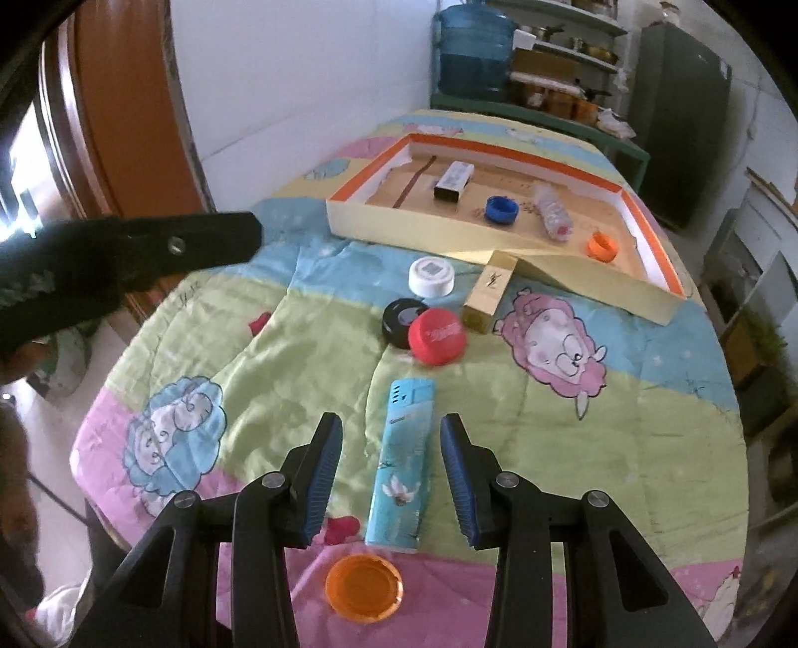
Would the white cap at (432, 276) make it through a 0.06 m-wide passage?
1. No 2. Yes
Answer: 2.
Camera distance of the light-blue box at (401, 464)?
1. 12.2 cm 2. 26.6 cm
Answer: 1.
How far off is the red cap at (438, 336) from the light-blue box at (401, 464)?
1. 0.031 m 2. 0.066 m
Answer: 2.
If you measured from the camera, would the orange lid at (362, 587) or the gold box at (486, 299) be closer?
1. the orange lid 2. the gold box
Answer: 1.
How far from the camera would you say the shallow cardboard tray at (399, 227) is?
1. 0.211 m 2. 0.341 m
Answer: 1.
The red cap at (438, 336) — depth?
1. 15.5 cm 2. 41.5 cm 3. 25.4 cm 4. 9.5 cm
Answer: 1.
